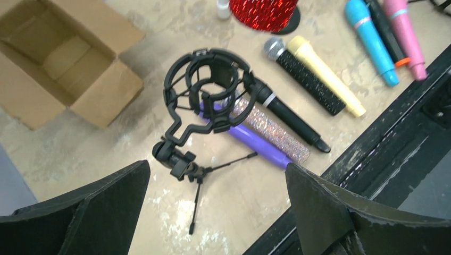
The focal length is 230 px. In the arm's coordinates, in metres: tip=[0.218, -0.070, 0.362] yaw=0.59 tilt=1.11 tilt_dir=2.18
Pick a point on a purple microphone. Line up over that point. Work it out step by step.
Purple microphone: at (240, 132)
Going straight down, the gripper lands at: (229, 185)
Error right in the image ~ 0.023 m
Error up in the image ~ 0.108 m
Image right, in the arm's axes = (cos(yaw), sin(yaw)) = (cos(0.59), sin(0.59)) = (0.831, 0.556)
Image up, in the arm's axes = (-sin(yaw), cos(yaw)) = (-0.556, 0.831)
Move = error right * image right + error up * image up = 0.023 * (0.831, 0.556) + 0.108 * (-0.556, 0.831) = (-0.041, 0.103) m
New position = tip + move = (0.218, -0.070) + (-0.041, 0.103) = (0.177, 0.033) m
Length of the move = sqrt((-0.041)**2 + 0.103**2) = 0.111 m
Lined up before moving (within 0.02 m)? 0.111 >= 0.02, so no
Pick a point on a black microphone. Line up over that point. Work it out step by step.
Black microphone: at (277, 53)
Going straight down, the gripper lands at: (229, 185)
Error right in the image ~ 0.110 m
Error up in the image ~ 0.291 m
Image right, in the arm's axes = (cos(yaw), sin(yaw)) = (cos(0.59), sin(0.59)) = (0.831, 0.556)
Image up, in the arm's axes = (-sin(yaw), cos(yaw)) = (-0.556, 0.831)
Move = error right * image right + error up * image up = 0.110 * (0.831, 0.556) + 0.291 * (-0.556, 0.831) = (-0.070, 0.303) m
New position = tip + move = (0.218, -0.070) + (-0.070, 0.303) = (0.148, 0.233) m
Length of the move = sqrt((-0.070)**2 + 0.303**2) = 0.311 m
Lined up before moving (within 0.02 m)? 0.311 >= 0.02, so no
